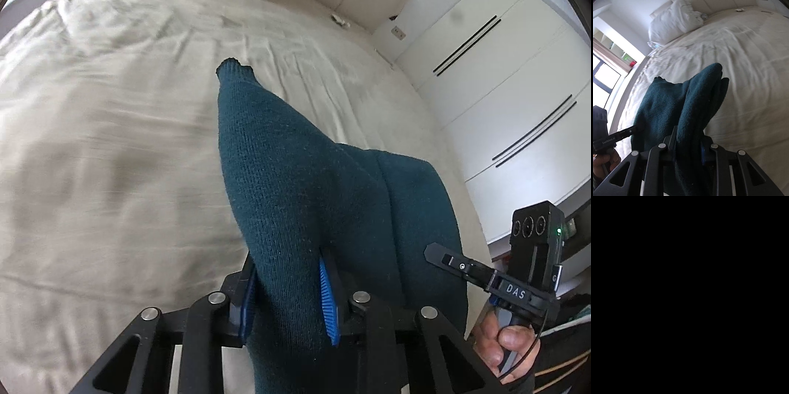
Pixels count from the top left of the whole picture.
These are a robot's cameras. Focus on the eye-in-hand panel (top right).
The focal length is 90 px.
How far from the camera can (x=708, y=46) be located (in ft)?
1.439

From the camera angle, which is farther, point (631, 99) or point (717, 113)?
point (631, 99)

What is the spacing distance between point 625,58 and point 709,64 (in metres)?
2.424

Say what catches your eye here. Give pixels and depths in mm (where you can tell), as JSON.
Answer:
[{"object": "tan curtain", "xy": [607, 52]}, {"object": "bedspread", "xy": [755, 75], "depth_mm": 218}, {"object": "pillow", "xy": [675, 19]}]

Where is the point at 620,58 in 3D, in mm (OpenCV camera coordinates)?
(-1805, -1065, 1701)

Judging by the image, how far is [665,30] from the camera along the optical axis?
0.808 meters

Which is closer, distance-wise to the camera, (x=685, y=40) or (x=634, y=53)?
(x=685, y=40)

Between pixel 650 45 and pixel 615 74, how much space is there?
50.53 inches

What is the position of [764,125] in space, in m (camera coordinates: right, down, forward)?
(0.160, 0.055, 0.146)

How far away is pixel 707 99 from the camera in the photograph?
101mm

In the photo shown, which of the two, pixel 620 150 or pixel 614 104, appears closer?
pixel 620 150

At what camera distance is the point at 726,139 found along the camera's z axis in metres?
0.181

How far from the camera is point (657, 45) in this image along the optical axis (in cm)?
159.1

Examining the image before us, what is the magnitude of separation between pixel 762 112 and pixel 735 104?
74 mm

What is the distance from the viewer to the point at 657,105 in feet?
0.598

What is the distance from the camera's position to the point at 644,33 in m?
1.505

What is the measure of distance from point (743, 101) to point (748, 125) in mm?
63

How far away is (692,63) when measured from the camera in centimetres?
41.8
